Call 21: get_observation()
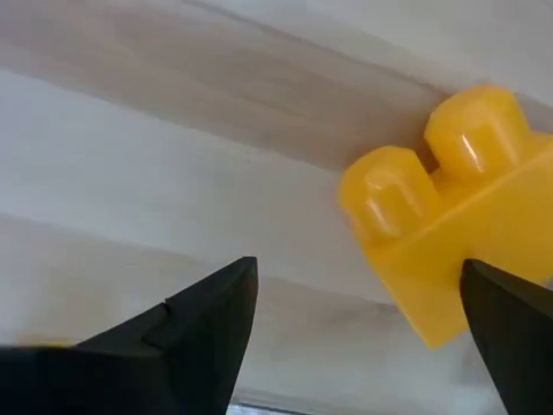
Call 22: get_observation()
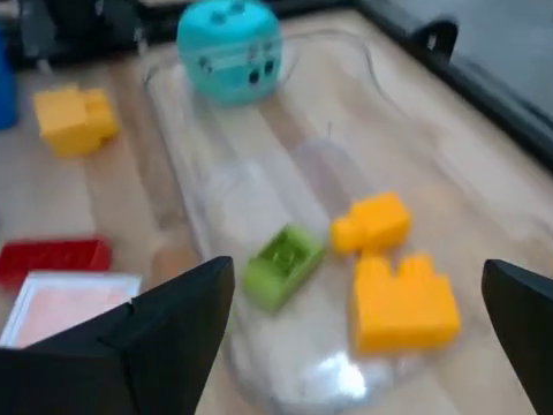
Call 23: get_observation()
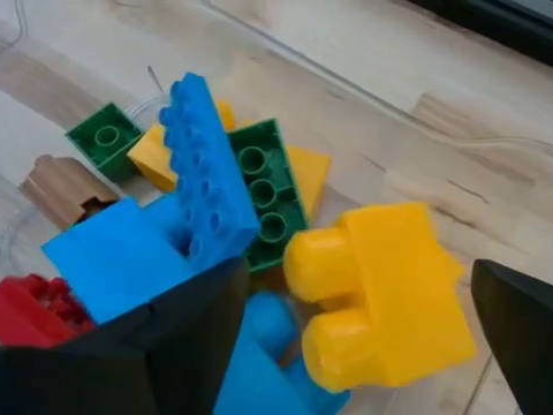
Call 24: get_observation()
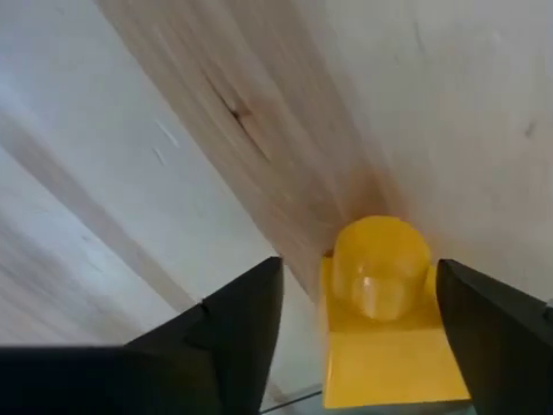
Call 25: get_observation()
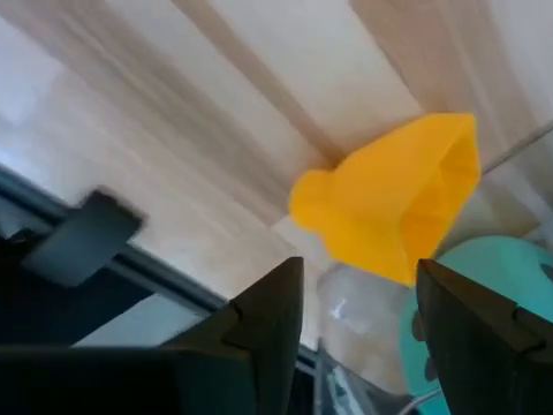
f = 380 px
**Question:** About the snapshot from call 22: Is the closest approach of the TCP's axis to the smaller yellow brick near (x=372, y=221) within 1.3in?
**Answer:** no

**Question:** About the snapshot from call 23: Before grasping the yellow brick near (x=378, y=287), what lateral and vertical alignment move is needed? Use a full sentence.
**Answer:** The gripper is lined up with the yellow brick near (x=378, y=287) once it moves 0.4in to the right and 0.8in down.

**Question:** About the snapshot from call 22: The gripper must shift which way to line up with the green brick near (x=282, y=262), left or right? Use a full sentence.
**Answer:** Relative to the gripper, the green brick near (x=282, y=262) is on the left.

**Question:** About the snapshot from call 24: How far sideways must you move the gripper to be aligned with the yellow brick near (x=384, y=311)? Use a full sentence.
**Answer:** The TCP must translate sideways to align with the yellow brick near (x=384, y=311), by 0.2in to the right.

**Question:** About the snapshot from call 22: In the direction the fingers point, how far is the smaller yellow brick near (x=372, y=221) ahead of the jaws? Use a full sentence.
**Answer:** The axial distance from the jaws to the smaller yellow brick near (x=372, y=221) is 6.3in.

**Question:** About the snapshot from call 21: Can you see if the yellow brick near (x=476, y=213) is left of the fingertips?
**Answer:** no

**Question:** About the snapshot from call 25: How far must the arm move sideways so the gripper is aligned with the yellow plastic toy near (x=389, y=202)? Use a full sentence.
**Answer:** Measured sideways from the fingers, the position of the yellow plastic toy near (x=389, y=202) is 0.5in to the right.

